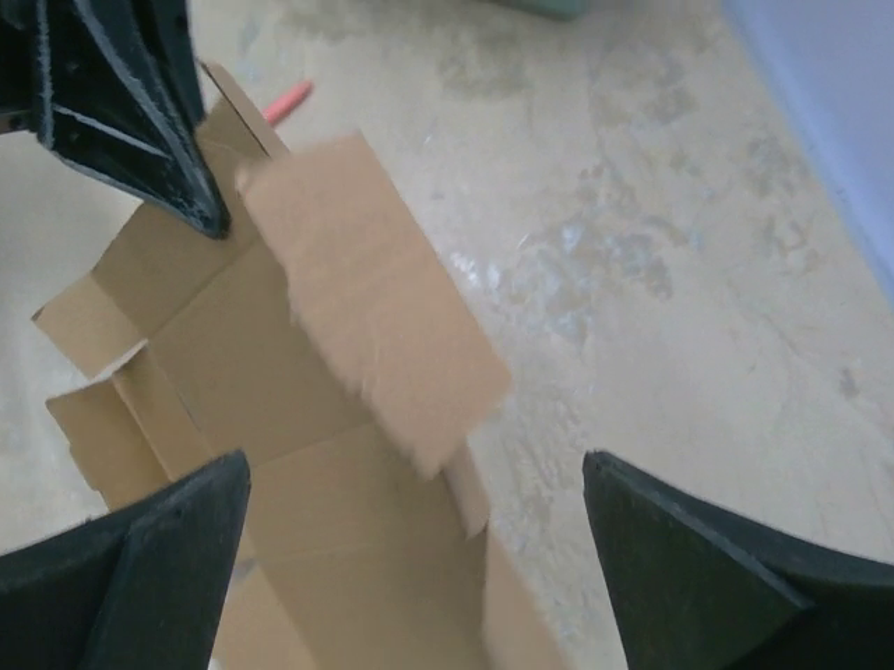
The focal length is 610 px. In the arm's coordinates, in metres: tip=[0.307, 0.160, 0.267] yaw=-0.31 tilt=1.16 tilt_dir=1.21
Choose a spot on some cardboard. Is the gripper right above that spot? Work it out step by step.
Cardboard: at (349, 440)
Spot straight below the gripper: (371, 566)
Gap right in the image ≈ -0.016 m
Gap up in the image ≈ 0.041 m
Image right, in the arm's axes = (cos(yaw), sin(yaw)) = (cos(-0.31), sin(-0.31)) = (0.952, -0.305)
Image up, in the arm's axes = (-sin(yaw), cos(yaw)) = (0.305, 0.952)
Move = gap right × image right + gap up × image up = -0.016 × (0.952, -0.305) + 0.041 × (0.305, 0.952) = (-0.003, 0.044) m
New position = tip + move = (0.307, 0.160) + (-0.003, 0.044) = (0.304, 0.204) m
Distance to move = √((-0.003)² + 0.044²) = 0.044 m
Lined up (within 0.02 m)? 0.044 ≥ 0.02, so no
